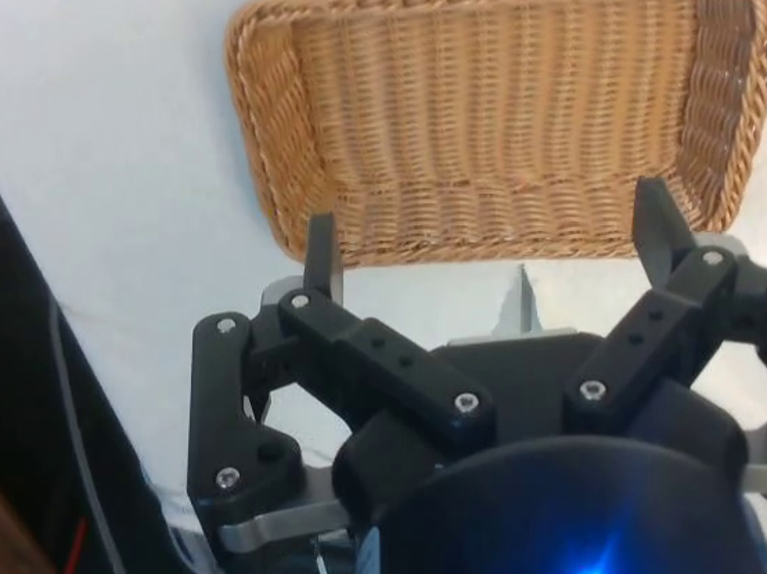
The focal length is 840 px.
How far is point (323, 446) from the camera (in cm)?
81.8
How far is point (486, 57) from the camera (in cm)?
50.9
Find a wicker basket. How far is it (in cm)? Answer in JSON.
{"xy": [490, 126], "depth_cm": 54.2}
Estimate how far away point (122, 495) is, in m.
1.103
